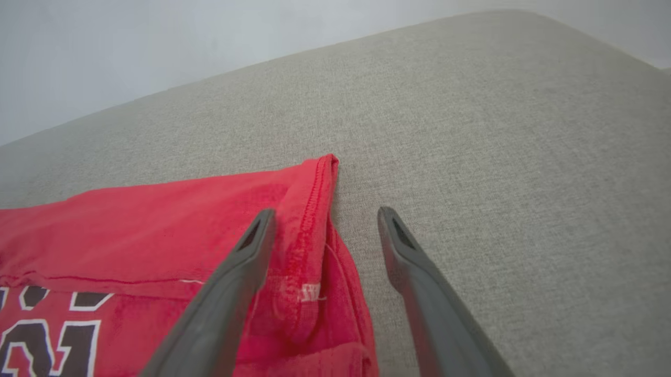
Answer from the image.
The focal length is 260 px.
1. How far away does point x=152, y=237 sit from the point where this was shot? (in centimetres)
15.5 cm.
2. What distance separates point x=116, y=94 from the camera? (in centimetres)
52.7 cm.
3. Along the viewing direction, how far away is point x=61, y=252? (in centimetres)
16.2 cm.
4. does point x=487, y=277 exceed 20 cm in distance from the camera
No.
5. Depth to point x=349, y=256, please. (in centimetres)
13.3 cm.
6. For this image, determine the depth of point x=138, y=244. (in centimetres)
15.4 cm.
